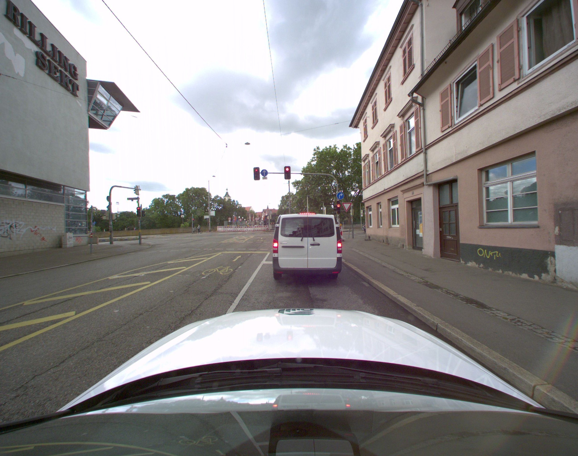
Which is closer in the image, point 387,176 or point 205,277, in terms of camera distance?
point 205,277

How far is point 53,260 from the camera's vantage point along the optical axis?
11.2 m

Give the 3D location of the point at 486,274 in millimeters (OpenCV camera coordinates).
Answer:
(5384, 1307, 6024)

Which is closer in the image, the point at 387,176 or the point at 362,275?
the point at 362,275

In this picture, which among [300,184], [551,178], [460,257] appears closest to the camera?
[551,178]

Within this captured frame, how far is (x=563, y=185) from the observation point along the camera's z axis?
469 cm

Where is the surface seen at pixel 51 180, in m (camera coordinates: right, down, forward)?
(-16.29, -3.09, 14.58)

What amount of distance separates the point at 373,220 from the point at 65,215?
79.5 feet

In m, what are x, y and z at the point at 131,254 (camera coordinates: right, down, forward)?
(-9.57, 1.63, 12.81)

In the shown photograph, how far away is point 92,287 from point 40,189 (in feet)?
53.0

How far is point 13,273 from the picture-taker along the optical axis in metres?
8.26

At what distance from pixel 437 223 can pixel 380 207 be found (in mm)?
7128

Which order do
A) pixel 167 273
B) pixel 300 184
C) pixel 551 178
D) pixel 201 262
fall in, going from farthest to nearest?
pixel 300 184 → pixel 201 262 → pixel 167 273 → pixel 551 178

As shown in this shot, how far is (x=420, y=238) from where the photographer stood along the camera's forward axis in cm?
1139

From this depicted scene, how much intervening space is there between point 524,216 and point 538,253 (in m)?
1.05

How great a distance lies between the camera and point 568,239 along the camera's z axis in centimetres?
461

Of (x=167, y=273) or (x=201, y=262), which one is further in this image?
(x=201, y=262)

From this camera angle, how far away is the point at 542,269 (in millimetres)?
5092

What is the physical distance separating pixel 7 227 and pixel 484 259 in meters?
23.6

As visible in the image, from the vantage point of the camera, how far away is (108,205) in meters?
21.0

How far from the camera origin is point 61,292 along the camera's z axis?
17.0 feet

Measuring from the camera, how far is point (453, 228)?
27.6 ft

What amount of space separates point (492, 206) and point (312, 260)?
5915 millimetres
